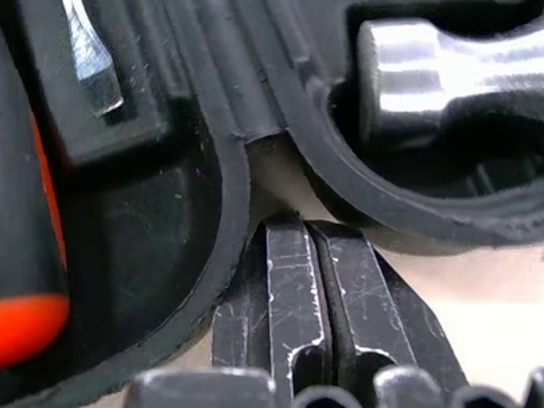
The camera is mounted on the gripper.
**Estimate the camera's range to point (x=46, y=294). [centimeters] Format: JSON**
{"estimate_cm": 9.0}

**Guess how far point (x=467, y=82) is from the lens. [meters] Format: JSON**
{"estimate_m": 0.092}

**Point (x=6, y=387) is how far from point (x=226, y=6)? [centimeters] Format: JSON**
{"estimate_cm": 8.4}

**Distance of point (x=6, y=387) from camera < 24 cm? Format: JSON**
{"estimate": true}

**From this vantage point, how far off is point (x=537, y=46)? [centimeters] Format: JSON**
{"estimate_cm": 9.3}

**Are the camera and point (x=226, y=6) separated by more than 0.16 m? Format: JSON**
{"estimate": false}

